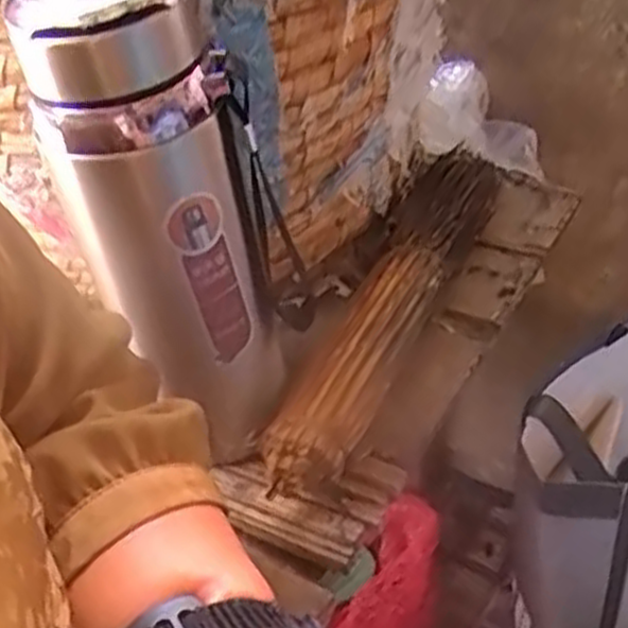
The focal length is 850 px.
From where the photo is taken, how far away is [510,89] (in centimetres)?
67.8

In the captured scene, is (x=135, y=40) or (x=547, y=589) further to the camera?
(x=547, y=589)

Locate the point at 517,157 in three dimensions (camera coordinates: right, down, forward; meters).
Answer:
(0.153, -0.117, 0.641)

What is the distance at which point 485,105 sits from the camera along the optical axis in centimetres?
69.5

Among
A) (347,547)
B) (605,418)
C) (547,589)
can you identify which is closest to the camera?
(347,547)

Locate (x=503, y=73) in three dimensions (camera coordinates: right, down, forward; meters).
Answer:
(0.150, -0.189, 0.678)

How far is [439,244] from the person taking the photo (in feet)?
1.666

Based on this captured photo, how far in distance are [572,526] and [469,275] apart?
0.565 ft

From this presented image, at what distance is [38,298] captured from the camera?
0.289m

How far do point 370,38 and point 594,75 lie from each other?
0.252 metres

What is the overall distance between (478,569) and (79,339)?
25.23 inches

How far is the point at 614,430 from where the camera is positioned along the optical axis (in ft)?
2.391

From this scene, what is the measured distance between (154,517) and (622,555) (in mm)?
373

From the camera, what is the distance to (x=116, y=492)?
267 mm

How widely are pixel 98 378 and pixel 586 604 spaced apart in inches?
16.23

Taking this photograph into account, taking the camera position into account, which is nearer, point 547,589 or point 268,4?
point 268,4

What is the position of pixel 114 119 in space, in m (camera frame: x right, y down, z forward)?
(-0.076, -0.074, 0.332)

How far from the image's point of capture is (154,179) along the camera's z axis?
0.346 meters

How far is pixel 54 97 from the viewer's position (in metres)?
0.322

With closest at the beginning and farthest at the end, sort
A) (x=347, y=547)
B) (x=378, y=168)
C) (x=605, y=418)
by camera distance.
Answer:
(x=347, y=547) → (x=378, y=168) → (x=605, y=418)

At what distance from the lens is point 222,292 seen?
1.244ft

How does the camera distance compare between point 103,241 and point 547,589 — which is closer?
point 103,241

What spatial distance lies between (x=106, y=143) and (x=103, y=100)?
1.6 centimetres
